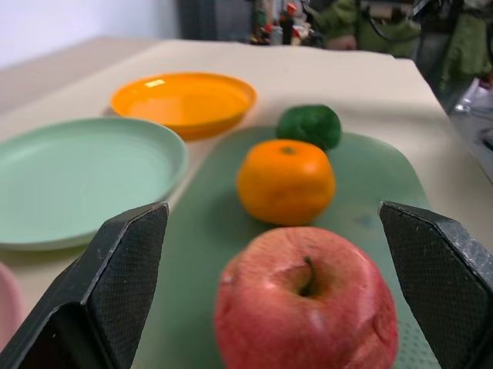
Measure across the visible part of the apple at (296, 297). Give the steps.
Real span ≈ 7.1 cm
Opposite edges: (217, 297), (393, 297)
Span in pixels = 393 - 217 = 176 px
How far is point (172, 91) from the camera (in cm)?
46.1
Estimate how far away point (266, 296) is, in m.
0.116
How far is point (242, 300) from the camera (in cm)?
11.6
